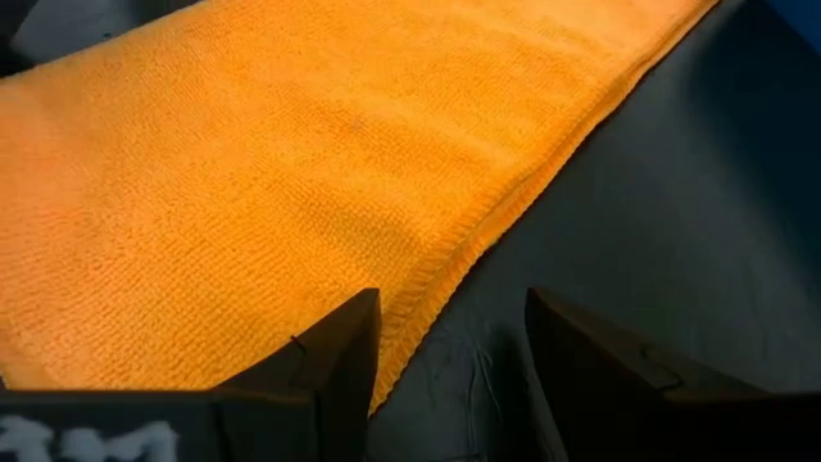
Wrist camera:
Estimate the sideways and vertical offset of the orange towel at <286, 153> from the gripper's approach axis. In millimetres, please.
To center the orange towel at <286, 153> on the tool axis, the gripper moves 51 millimetres left and 32 millimetres up.

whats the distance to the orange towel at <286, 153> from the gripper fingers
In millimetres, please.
Straight-line range from the fingertips to the orange towel at <286, 153>: 73 millimetres.

